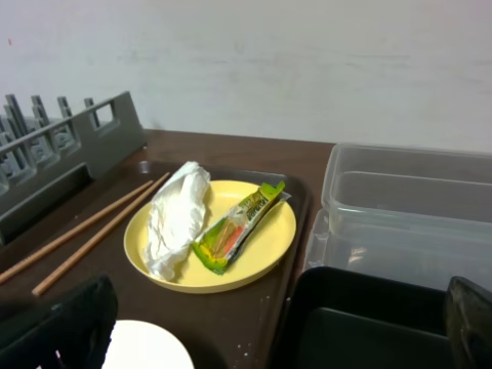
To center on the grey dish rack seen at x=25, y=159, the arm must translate left.
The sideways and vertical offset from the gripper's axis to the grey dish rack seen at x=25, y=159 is 302 millimeters to the left and 67 millimeters down.
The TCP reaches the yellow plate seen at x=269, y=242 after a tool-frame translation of 9 millimeters to the left, 141 millimeters down and 235 millimeters forward.
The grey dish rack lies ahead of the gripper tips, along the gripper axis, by 296 millimeters.
